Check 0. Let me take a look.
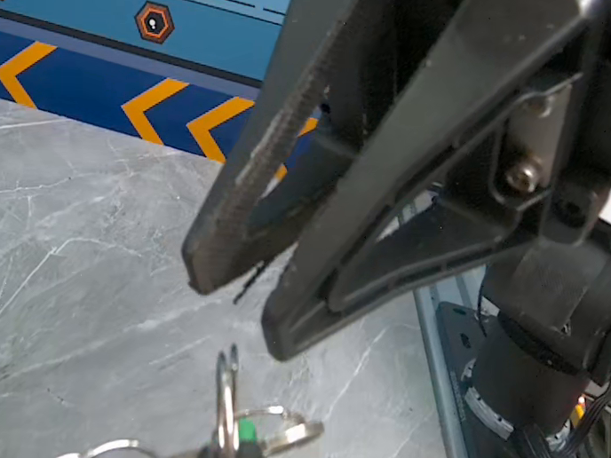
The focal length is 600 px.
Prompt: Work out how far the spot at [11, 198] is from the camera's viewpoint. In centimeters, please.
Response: I'd estimate 48.1 centimeters.

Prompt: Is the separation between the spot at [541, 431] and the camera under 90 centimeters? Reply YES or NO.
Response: YES.

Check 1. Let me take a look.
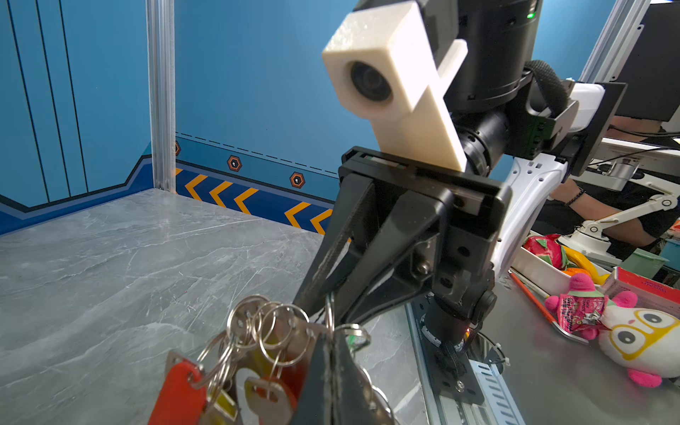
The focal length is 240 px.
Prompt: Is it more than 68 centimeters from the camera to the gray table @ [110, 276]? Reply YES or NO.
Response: NO.

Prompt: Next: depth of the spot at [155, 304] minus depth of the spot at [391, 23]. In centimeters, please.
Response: 27.5 centimeters, approximately.

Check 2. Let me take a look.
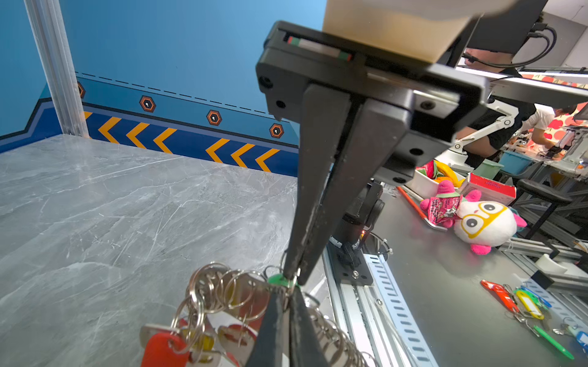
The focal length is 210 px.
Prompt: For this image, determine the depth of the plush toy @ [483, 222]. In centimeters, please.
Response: Somewhere near 49.8 centimeters.

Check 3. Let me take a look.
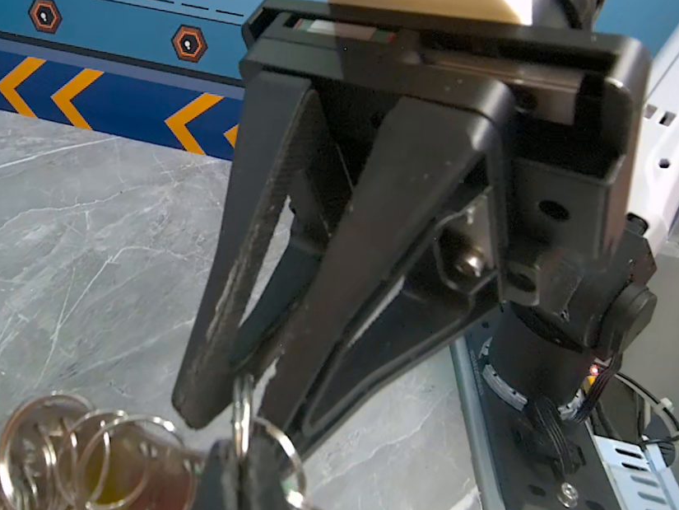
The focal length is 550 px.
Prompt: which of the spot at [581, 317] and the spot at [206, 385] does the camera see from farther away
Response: The spot at [581, 317] is farther.

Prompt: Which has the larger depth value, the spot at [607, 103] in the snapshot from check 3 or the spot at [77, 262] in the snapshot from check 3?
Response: The spot at [77, 262] in the snapshot from check 3 is more distant.

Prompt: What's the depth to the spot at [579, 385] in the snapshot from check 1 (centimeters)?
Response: It's roughly 39.1 centimeters from the lens.

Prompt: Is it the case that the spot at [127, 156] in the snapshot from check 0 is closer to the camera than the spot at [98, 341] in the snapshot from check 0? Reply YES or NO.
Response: NO.

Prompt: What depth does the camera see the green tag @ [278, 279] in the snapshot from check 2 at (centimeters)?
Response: About 9.4 centimeters from the camera.

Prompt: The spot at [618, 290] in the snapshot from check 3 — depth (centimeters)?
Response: Around 37.6 centimeters.

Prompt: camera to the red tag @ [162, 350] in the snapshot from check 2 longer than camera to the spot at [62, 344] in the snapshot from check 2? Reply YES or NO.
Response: NO.

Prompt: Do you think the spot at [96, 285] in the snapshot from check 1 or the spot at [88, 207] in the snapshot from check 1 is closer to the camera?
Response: Should be the spot at [96, 285] in the snapshot from check 1.

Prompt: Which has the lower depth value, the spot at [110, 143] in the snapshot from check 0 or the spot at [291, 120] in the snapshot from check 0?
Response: The nearer one is the spot at [291, 120] in the snapshot from check 0.

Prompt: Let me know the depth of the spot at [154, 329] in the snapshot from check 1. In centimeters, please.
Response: The camera is 31.3 centimeters from the spot at [154, 329] in the snapshot from check 1.

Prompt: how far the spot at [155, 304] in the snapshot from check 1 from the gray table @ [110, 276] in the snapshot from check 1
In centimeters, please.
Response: Just about 9.8 centimeters.

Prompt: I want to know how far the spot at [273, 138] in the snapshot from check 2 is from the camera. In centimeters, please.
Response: That's 67.2 centimeters.

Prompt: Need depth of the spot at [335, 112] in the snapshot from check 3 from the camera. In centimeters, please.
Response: That's 13.9 centimeters.

